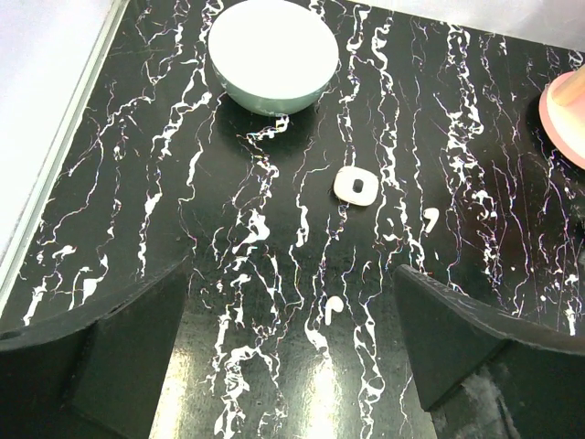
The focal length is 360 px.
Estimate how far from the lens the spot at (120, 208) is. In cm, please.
~40.3 cm
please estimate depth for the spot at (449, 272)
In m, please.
~0.432 m
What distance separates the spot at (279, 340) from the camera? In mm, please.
~377 mm
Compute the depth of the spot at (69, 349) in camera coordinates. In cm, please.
~7.1 cm
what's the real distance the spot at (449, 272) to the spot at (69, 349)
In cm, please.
~43.2 cm
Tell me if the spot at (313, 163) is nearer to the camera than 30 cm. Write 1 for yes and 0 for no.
0
